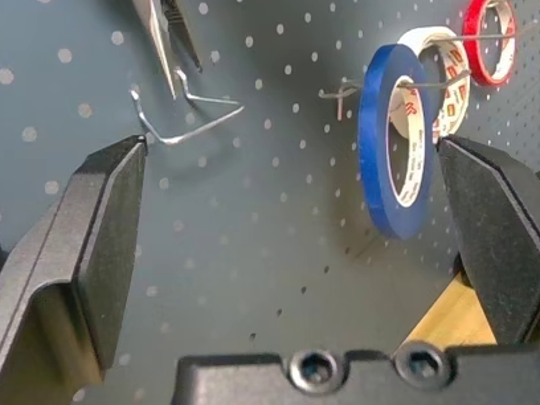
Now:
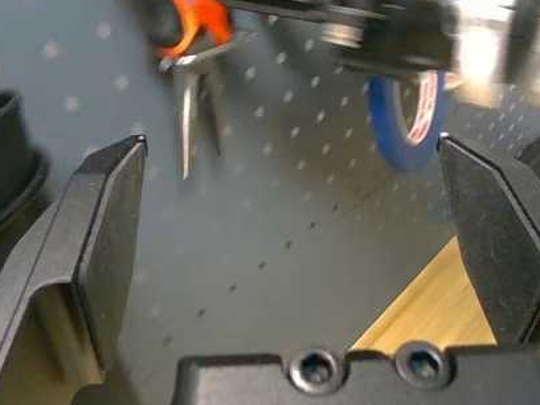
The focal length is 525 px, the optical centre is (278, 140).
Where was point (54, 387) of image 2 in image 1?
on the gripper
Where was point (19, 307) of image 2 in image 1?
on the gripper
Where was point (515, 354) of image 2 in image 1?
on the gripper
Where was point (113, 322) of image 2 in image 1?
on the gripper
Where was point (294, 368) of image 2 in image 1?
on the gripper
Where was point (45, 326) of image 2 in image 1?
on the gripper
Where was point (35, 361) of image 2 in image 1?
on the gripper
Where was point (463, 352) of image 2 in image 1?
on the gripper
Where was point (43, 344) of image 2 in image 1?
on the gripper
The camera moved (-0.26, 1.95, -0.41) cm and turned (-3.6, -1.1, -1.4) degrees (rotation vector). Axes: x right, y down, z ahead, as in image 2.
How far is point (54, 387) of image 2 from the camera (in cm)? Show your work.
In image 1: it moves with the camera, so can't triangulate
Estimated depth ≈ 8.1 cm
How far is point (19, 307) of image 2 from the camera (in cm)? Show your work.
In image 1: it moves with the camera, so can't triangulate
Estimated depth ≈ 7.2 cm
